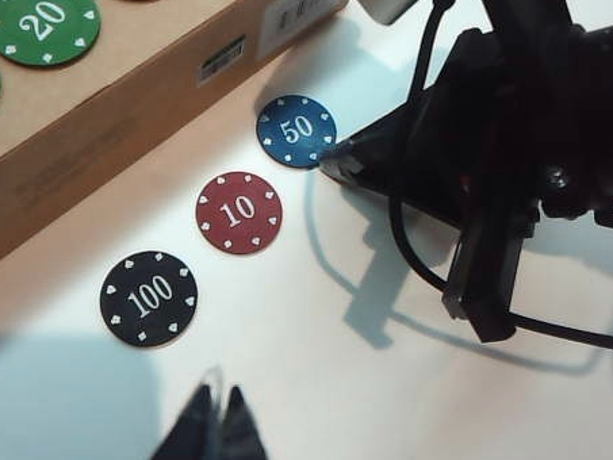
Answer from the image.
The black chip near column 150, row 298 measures 0.038 metres across.
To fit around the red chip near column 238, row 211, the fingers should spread 0.038 metres.
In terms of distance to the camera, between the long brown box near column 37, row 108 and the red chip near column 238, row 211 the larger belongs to the red chip.
